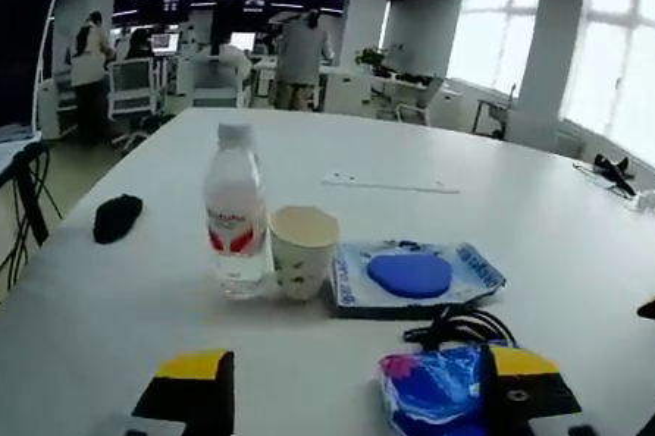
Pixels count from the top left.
Would sliding the pale paper cup rightward in the image start closing the horizontal gap to the blue oval lid?
yes
If something moved straight from the lens to each object at the same pace, which trip, to the pale paper cup or the thin white strip, would be slower?
the thin white strip
Sweeping your gaze from the left side of the picture, which of the pale paper cup or the blue oval lid would you notice earlier?
the pale paper cup
If a robot cleared objects in order of distance from the camera, nearest first, would the thin white strip be cleared before the blue oval lid?
no
